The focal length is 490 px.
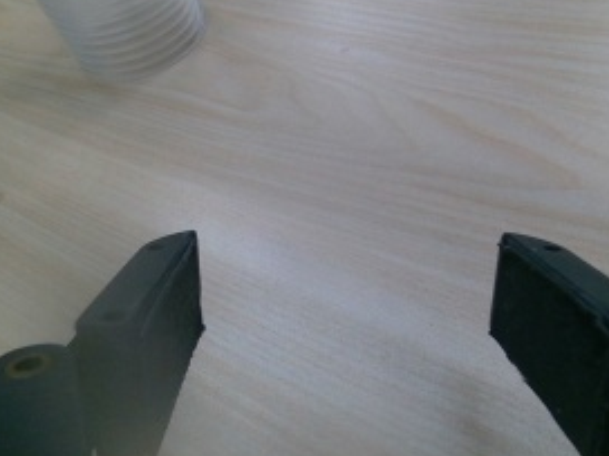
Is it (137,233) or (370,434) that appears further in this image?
(137,233)

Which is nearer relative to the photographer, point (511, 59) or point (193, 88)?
point (511, 59)

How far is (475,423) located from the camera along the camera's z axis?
0.411 ft

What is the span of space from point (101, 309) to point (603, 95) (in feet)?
0.61

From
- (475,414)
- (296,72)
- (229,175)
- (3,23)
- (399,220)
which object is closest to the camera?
(475,414)

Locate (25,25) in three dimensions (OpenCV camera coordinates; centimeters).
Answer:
(-16.1, -11.7, 27.9)

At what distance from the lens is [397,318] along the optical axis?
5.69 inches

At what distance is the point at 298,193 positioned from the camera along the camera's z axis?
0.18 meters

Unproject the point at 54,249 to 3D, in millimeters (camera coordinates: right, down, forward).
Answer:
(-94, 8, 182)

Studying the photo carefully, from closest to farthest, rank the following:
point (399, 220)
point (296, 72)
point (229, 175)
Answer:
point (399, 220) → point (229, 175) → point (296, 72)

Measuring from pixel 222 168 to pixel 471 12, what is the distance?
0.13 metres

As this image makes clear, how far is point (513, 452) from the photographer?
12.0 centimetres

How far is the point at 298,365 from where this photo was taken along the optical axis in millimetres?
142

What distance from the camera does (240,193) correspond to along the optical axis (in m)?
0.18

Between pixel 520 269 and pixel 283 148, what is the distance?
11.9cm

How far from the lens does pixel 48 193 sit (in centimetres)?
19.9

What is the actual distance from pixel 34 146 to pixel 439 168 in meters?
0.17

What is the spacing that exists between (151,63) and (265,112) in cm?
6.7

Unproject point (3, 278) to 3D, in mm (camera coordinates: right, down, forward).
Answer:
(-111, 19, 178)

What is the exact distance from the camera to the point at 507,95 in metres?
0.19

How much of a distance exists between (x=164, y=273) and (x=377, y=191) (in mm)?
104

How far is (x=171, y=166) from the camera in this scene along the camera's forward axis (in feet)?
0.64
